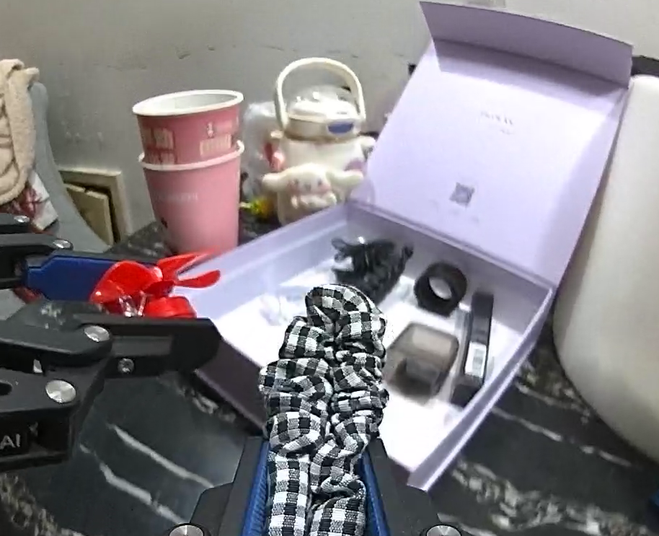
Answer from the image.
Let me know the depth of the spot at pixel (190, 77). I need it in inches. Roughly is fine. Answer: About 30 in.
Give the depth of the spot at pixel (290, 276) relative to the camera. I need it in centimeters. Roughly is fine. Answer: About 42 cm.
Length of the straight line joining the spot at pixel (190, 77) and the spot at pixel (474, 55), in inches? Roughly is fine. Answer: About 22 in.
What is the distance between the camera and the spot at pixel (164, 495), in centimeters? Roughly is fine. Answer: About 22 cm.
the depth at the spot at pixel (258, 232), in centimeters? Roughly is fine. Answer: About 51 cm.
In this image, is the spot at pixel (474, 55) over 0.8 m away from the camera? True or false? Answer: False.
